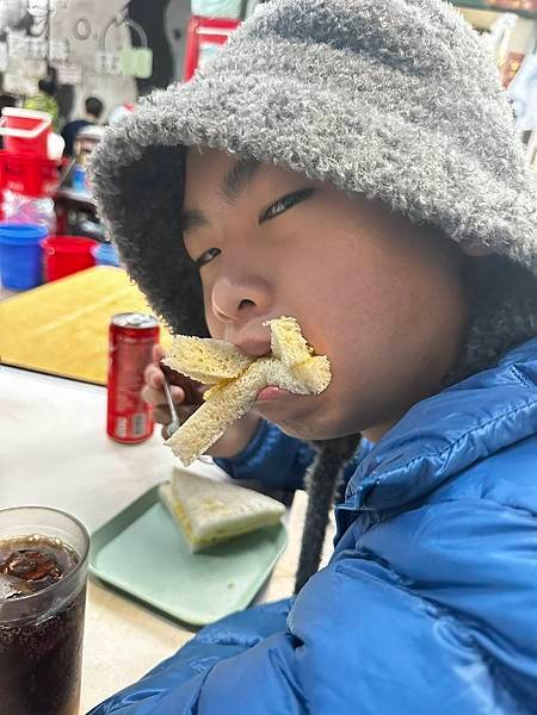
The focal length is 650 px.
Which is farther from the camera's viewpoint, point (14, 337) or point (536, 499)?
point (14, 337)

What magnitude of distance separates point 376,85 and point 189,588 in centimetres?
54

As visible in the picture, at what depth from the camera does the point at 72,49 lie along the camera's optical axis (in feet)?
8.84

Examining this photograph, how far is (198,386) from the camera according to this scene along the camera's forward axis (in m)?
0.93

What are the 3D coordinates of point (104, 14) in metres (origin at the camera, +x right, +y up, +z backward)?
(-0.66, 1.37, -2.62)

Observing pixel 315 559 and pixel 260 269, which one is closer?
pixel 260 269

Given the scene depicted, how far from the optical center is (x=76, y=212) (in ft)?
8.30

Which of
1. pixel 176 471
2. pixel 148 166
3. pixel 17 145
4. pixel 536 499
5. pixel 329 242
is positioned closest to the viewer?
pixel 536 499

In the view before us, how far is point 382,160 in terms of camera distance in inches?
19.0

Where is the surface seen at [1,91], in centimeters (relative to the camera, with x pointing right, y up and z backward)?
(-114, 114, -281)

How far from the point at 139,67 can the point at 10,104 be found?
628 mm

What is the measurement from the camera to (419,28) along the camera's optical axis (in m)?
0.53

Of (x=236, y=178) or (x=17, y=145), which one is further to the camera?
(x=17, y=145)

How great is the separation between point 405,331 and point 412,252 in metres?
0.07

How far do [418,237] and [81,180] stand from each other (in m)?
2.19

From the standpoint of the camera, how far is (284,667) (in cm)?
38

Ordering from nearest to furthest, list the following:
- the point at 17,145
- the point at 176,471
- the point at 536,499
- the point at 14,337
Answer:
the point at 536,499, the point at 176,471, the point at 14,337, the point at 17,145

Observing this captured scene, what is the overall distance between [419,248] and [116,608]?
482mm

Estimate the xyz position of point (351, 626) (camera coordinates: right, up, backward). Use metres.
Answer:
(0.05, -0.15, -0.37)

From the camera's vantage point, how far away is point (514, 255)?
52cm

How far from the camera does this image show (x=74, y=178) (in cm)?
251

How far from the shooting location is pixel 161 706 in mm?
452

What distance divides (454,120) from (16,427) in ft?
2.61
